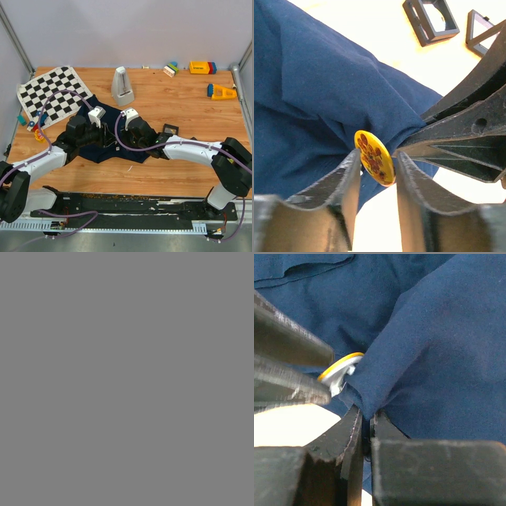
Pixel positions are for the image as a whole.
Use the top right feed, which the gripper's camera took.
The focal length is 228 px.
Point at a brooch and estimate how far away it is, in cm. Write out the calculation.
Pixel: (374, 158)
Edges: (358, 130), (391, 185)
Size in the image = sqrt((391 - 358)^2 + (185 - 130)^2) = 64 px
Real size: about 4.2 cm
Distance = focal length * real size / size in the image = 228 * 4.2 / 64 = 15.0 cm
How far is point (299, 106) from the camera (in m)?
0.183
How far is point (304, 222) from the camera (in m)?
0.043
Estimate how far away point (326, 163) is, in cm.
21.4
